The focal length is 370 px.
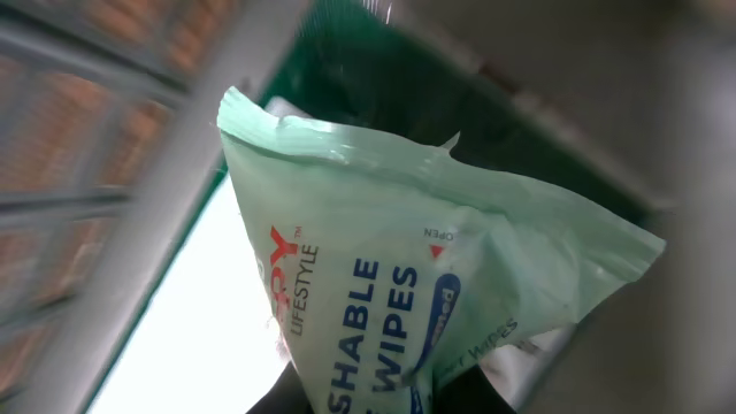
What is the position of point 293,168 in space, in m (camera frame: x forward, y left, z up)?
(0.098, 0.020, 0.010)

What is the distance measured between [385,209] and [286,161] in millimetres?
30

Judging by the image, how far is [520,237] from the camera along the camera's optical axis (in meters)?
0.10

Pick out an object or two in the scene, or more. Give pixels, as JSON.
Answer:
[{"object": "single wipes pack", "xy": [437, 289]}]

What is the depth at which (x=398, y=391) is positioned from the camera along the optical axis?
7.3 centimetres

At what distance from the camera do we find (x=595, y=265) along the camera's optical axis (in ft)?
0.36

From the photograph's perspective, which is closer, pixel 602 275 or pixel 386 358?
pixel 386 358

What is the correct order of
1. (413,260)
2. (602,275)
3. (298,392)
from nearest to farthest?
(298,392)
(413,260)
(602,275)

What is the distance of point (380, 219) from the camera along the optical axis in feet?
0.29

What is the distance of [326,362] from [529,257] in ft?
0.20

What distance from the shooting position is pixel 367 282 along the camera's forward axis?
8.0cm

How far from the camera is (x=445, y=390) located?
0.06 m

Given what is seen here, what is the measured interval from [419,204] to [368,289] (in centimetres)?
2.8

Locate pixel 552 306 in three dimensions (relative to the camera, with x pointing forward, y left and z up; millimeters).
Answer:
(98, -48, -26)

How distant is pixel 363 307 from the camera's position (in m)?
0.08

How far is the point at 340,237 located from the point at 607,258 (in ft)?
0.27

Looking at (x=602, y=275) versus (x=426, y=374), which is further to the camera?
(x=602, y=275)

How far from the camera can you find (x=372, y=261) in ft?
0.27
